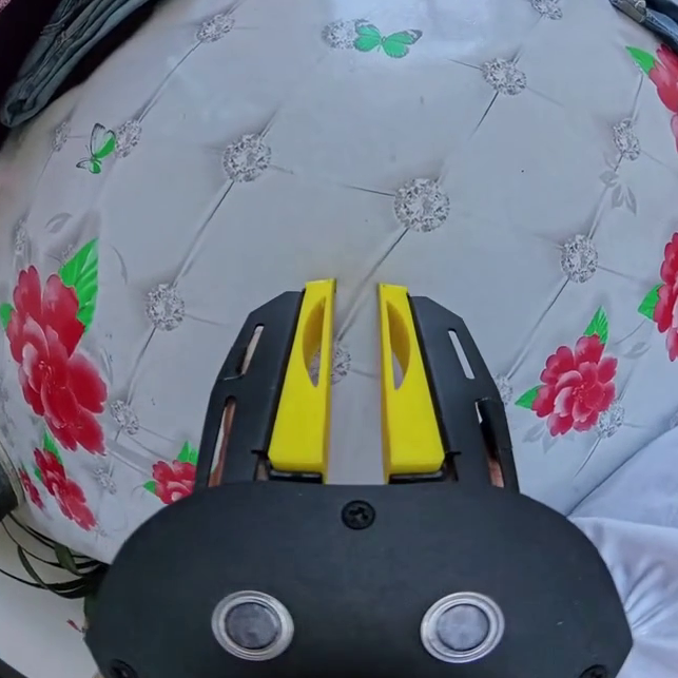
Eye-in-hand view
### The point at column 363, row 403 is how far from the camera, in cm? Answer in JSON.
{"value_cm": 18.3}

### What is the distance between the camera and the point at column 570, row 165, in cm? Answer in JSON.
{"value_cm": 13.3}

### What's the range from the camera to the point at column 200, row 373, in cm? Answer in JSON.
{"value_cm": 18.9}

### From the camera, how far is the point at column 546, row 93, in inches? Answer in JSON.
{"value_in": 4.8}

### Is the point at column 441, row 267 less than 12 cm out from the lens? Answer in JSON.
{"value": false}

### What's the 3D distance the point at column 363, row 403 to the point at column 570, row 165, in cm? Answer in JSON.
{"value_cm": 20.9}

